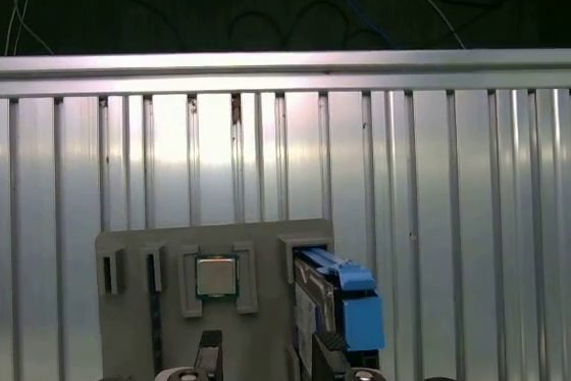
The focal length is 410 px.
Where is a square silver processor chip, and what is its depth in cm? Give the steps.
Position in the image: (216, 278)
Opposite edges: (196, 277), (236, 277)
Apparent size = 236 - 196 = 40 px
Physical size ≈ 3.3 cm
Distance = focal length × physical size / apparent size = 410 × 3.3 / 40 = 33.8 cm
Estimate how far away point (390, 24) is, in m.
1.234
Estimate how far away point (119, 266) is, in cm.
33.9
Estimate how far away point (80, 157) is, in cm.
36.1
